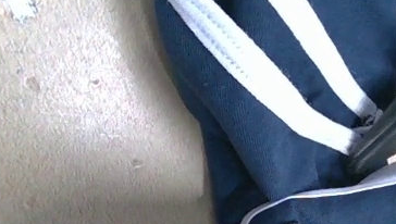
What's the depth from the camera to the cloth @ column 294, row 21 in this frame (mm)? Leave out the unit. 130
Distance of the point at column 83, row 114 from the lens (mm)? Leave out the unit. 117
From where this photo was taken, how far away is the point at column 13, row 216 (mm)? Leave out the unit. 113
